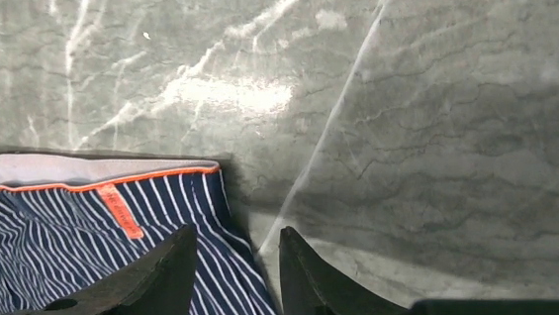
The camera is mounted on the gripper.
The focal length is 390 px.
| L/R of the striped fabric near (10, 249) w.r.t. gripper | left |
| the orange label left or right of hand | left |
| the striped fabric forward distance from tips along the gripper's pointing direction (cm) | 4.9 |
